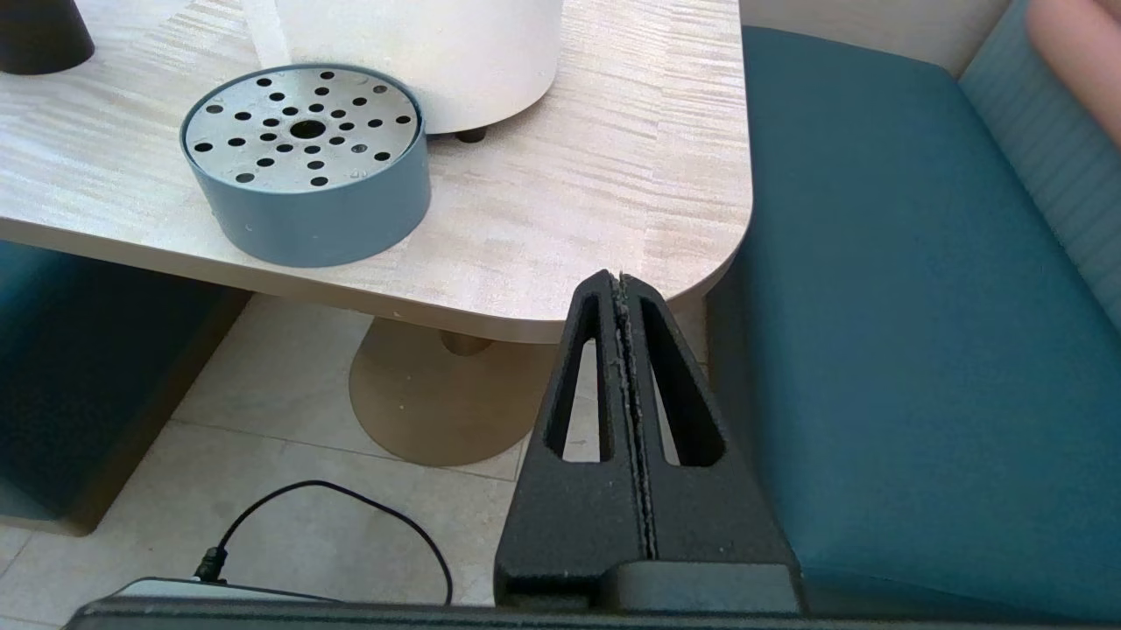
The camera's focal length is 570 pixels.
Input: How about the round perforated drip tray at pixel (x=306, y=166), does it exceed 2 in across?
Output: Yes.
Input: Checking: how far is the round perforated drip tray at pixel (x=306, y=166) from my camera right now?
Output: Around 28.0 cm.
